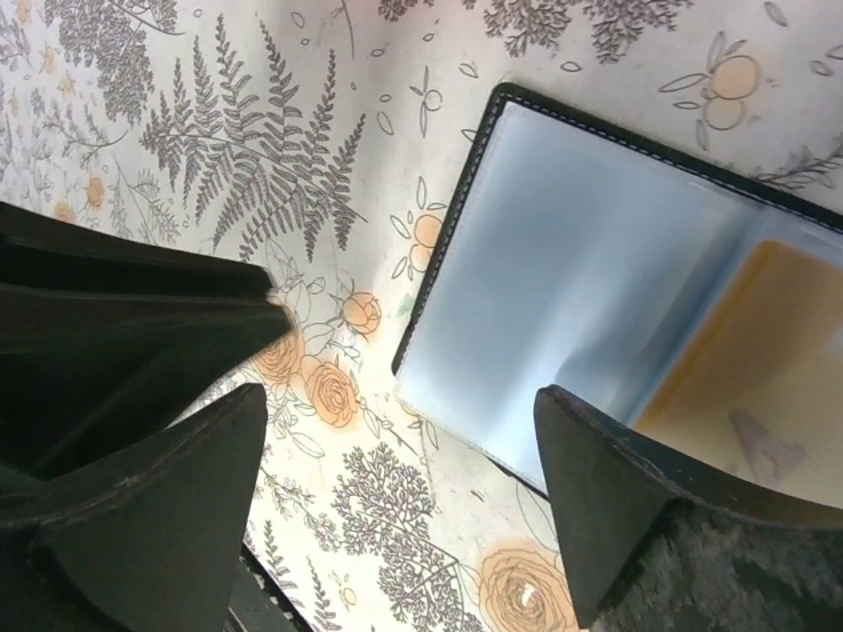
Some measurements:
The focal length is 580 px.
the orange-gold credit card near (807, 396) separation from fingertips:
92 millimetres
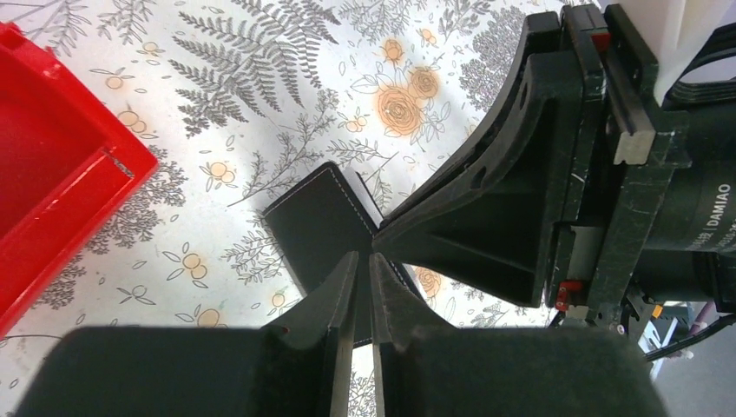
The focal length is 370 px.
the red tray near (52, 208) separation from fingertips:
143 millimetres
